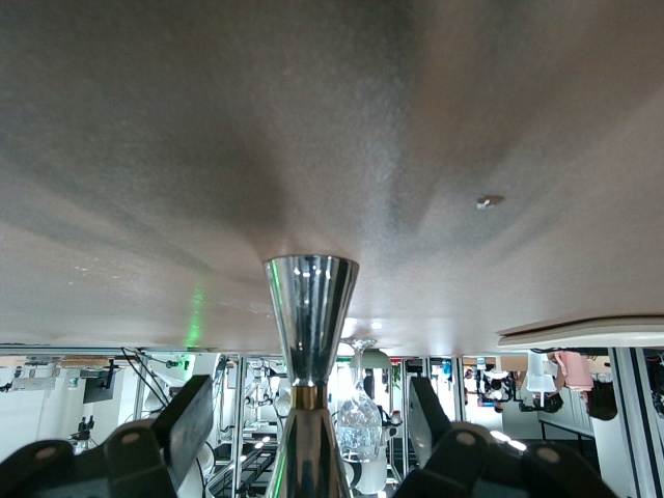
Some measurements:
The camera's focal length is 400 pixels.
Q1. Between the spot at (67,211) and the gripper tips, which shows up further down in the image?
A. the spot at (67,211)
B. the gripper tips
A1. B. the gripper tips

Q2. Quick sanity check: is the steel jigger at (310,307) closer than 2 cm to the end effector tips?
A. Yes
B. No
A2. B. No

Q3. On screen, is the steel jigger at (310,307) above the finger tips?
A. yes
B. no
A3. A. yes

